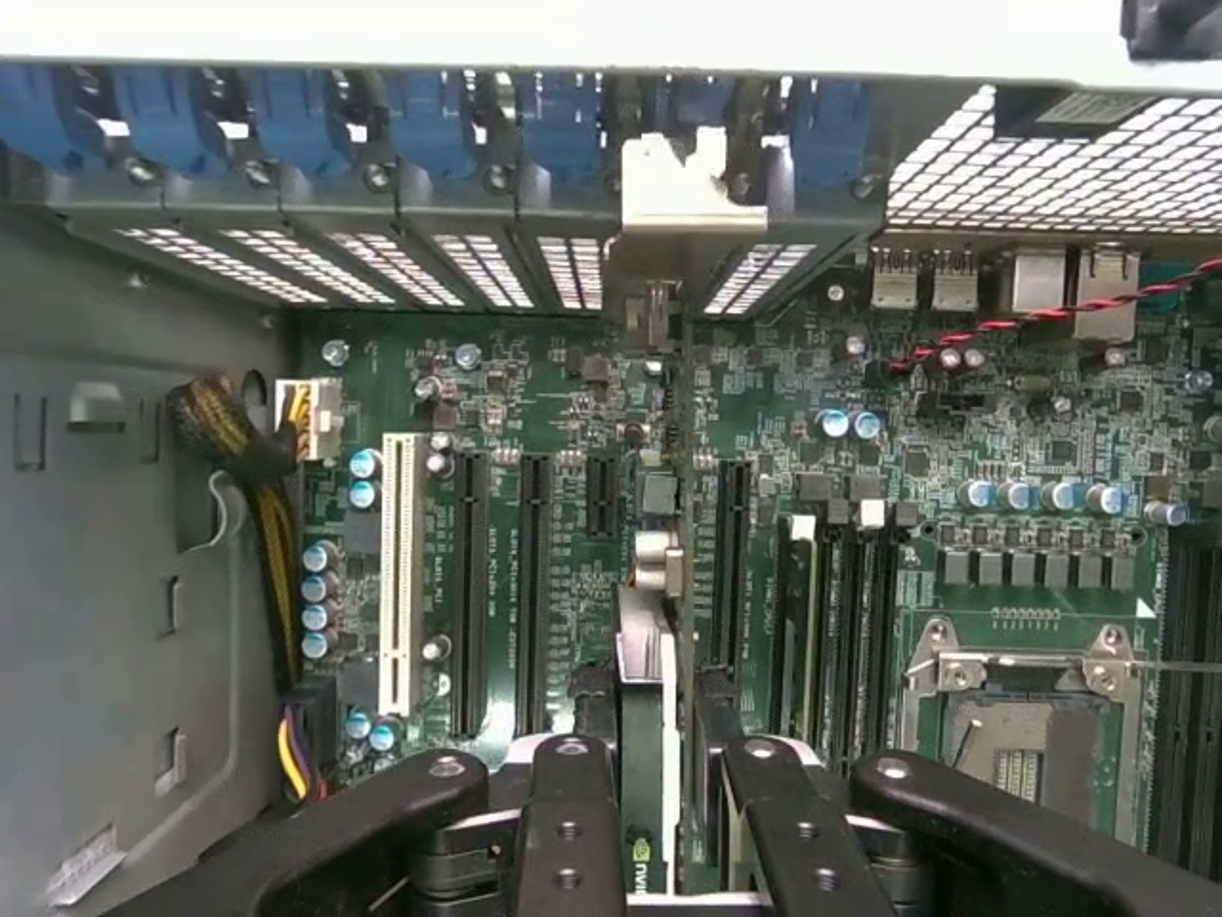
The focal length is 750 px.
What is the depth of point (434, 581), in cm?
23.3
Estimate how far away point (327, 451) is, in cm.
22.3
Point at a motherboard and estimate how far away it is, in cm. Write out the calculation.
Location: (923, 554)
Edge pixels: (302, 589), (1199, 583)
Apparent size = √((1199 - 302)² + (589 - 583)²) = 897 px
Actual size ≈ 27.6 cm
Distance from the camera = focal length · actual size / apparent size = 750 · 27.6 / 897 = 23.1 cm
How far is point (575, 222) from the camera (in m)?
0.13
